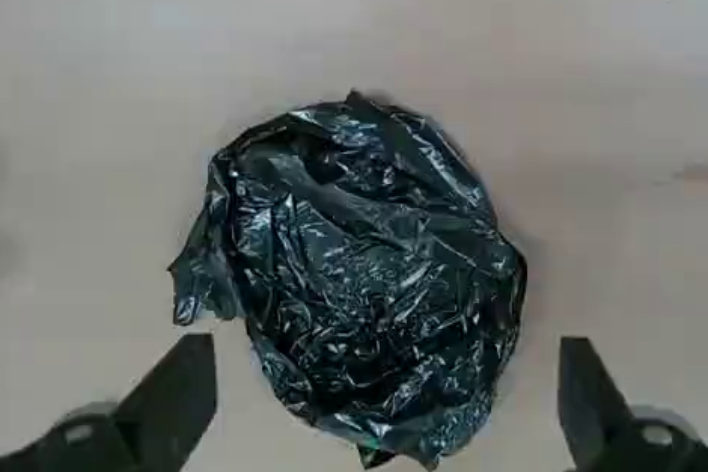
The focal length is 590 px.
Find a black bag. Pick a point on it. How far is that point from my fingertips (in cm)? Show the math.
Where the fingertips would meet: pixel (390, 346), depth ≈ 15.6 cm
Black bag: pixel (386, 332), depth ≈ 64.4 cm
Forward = object depth - fingertip depth = 64.4 - 15.6 = 48.8 cm
Right of the fingertips ≈ -3.0 cm
Down from the fingertips ≈ 14.4 cm
Total distance = √(forward² + right² + down²) = √(48.8² + (-3.0)² + 14.4²) = 51.0 cm
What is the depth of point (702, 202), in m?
0.631
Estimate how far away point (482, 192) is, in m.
0.618
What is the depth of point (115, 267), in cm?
63.5
